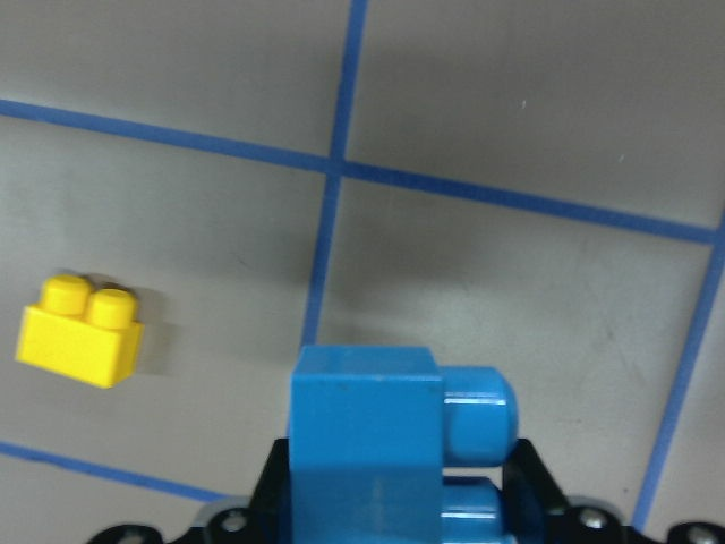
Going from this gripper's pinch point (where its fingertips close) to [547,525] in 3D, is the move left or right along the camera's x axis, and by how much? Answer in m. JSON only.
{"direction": "right", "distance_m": 0.028}

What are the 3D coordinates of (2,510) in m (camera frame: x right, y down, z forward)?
(-0.270, 0.176, 0.388)

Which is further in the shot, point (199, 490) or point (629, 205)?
point (199, 490)

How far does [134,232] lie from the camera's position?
0.349 meters

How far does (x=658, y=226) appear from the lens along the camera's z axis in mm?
321

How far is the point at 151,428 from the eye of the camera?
36.9cm

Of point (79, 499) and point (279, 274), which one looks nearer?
point (279, 274)

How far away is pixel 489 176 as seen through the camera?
32.5 cm

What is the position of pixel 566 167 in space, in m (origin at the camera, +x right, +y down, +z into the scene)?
(0.123, -0.065, 0.321)

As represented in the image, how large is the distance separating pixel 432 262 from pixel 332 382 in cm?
21.7

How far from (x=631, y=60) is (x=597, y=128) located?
4.3 cm

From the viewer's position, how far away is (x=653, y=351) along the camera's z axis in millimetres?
332

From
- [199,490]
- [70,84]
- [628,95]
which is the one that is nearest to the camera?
[628,95]

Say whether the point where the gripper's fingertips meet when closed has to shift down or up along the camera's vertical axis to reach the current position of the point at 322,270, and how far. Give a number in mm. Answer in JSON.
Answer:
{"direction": "up", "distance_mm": 60}

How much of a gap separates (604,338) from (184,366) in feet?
0.912

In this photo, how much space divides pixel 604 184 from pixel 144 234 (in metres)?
0.295

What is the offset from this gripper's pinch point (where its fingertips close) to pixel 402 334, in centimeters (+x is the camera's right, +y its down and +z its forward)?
(1.2, -1.8, 18.4)

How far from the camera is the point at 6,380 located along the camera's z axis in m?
0.373

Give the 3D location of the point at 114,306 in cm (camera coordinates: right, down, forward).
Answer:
(-15.8, 2.0, 33.1)

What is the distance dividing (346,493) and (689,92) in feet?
1.023

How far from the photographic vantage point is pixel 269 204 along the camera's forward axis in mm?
339

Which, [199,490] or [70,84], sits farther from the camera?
[199,490]

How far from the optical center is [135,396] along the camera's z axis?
1.202 ft

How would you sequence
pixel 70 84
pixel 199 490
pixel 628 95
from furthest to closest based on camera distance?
1. pixel 199 490
2. pixel 70 84
3. pixel 628 95

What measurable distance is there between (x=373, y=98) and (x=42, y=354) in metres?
0.263

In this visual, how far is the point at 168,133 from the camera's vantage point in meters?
0.338

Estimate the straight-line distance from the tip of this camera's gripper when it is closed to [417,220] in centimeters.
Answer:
19.6
